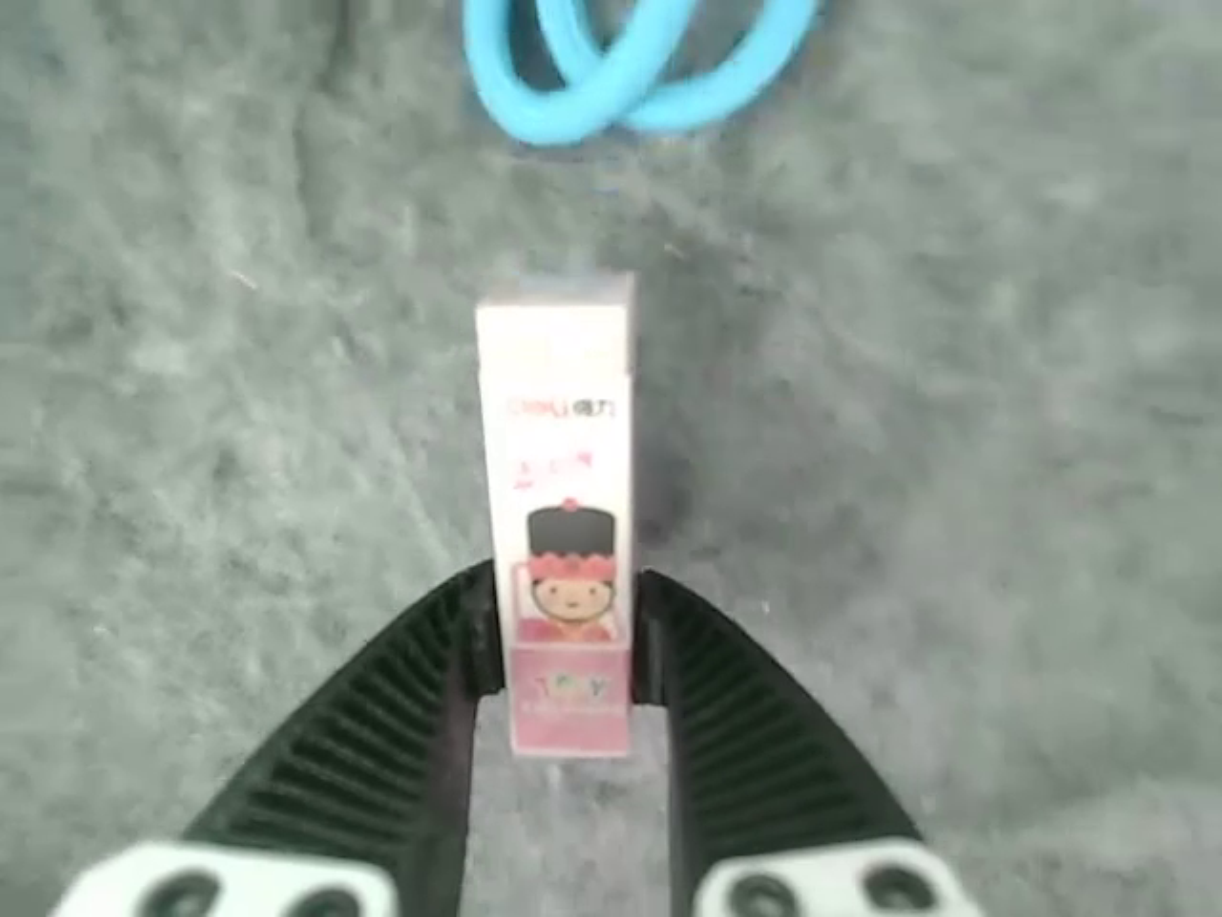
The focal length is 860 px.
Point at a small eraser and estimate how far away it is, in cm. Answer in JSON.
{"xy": [558, 339], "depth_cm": 9.9}
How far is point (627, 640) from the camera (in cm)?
12.0
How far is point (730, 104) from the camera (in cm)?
11.9
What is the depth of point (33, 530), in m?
0.154
